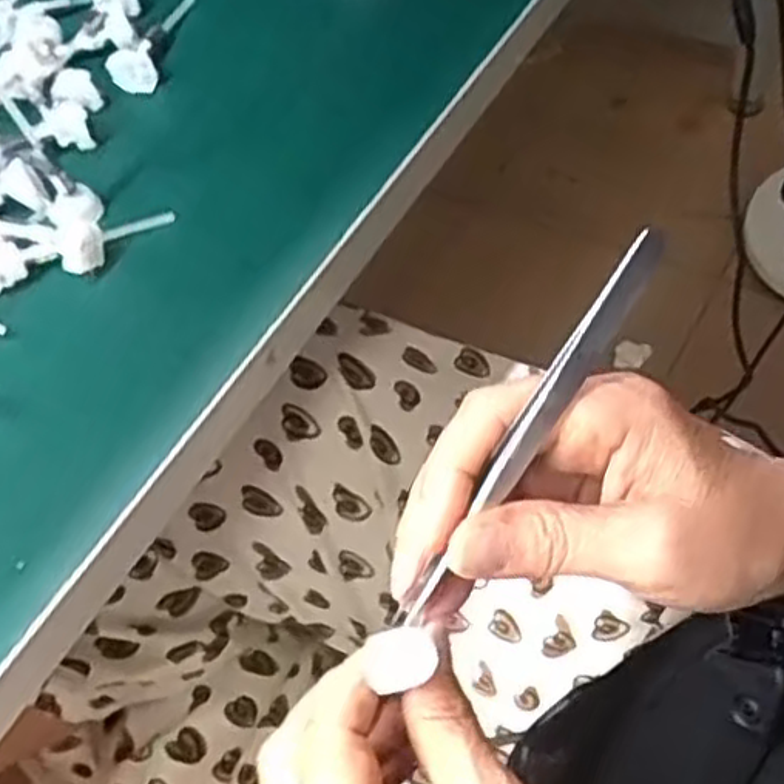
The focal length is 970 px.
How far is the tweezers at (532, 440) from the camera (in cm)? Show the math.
Edge pixels: (658, 232), (417, 624)
True span across the view ≈ 13.1 cm
Span in the image = √((658 − 417)² + (624 − 232)²) = 460 px
Distance from the camera = focal length × true span ÷ span in the image = 970 × 13.1 ÷ 460 = 27.6 cm
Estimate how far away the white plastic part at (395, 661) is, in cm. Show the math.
Edge pixels: (359, 658), (441, 658)
True span across the view ≈ 2.4 cm
Span in the image = 441 − 359 = 82 px
Distance from the camera = focal length × true span ÷ span in the image = 970 × 2.4 ÷ 82 = 28.4 cm
